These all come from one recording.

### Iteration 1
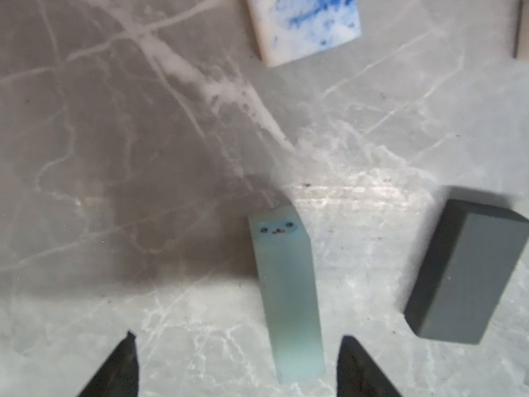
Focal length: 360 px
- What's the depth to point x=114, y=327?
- 12 centimetres

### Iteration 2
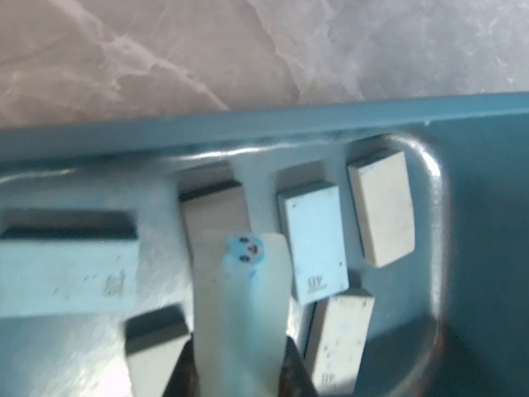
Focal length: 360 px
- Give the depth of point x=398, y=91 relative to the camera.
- 17 centimetres

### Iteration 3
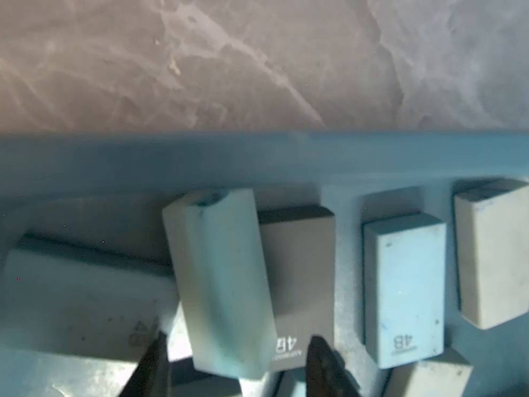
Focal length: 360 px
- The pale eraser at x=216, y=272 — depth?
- 9 centimetres
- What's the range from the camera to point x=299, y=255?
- 11 centimetres
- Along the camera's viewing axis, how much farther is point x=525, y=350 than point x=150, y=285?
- 6 centimetres
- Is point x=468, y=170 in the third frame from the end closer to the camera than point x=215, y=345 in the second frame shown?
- no
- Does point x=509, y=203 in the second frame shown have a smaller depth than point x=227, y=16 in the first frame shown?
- no
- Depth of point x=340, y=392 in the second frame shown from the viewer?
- 18 centimetres
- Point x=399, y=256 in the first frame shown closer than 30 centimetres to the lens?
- yes
